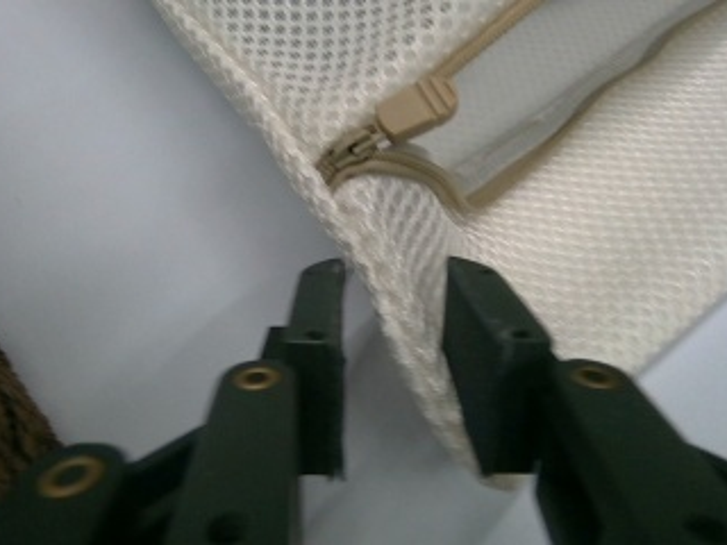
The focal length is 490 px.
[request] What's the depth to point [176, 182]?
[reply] Close to 5.6 in.
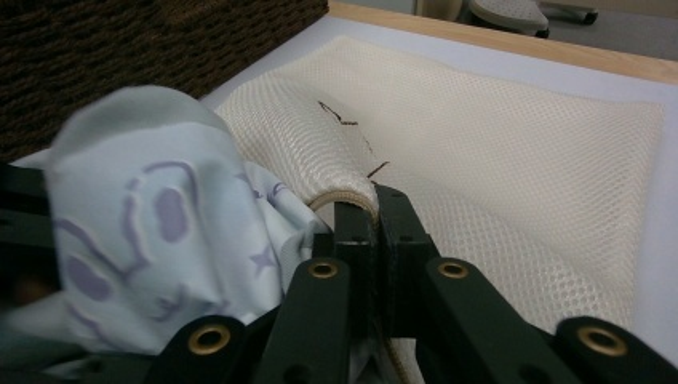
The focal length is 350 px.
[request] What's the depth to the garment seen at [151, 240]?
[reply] Close to 3.0 in.
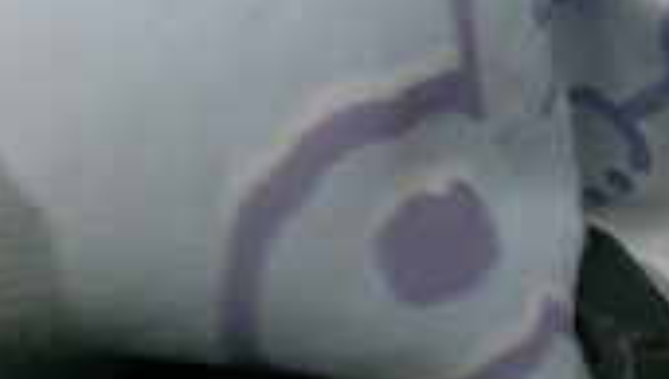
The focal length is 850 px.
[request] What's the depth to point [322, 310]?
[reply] Close to 2.7 in.
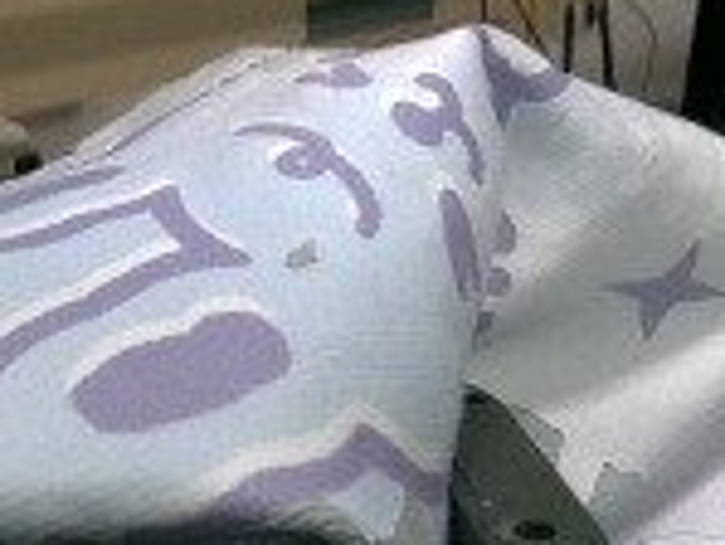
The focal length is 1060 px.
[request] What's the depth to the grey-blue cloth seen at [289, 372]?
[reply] Close to 3.2 in.
